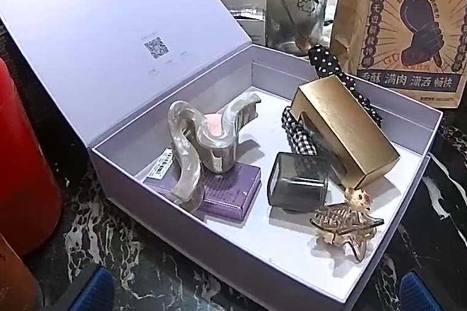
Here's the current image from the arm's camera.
The displacement taking the small purple box at [229, 193] to the small smoky translucent case at [298, 180], expressed in the camera's left/right, up/down and forward/back, is 5.3 centimetres right, 1.1 centimetres up and 1.4 centimetres back.
With the camera unmoved, the horizontal direction the gold rectangular box at [325, 105] must move in to be centred is left.
Toward the gold rectangular box at [325, 105], the small purple box at [229, 193] must move in the image in this vertical direction: up.
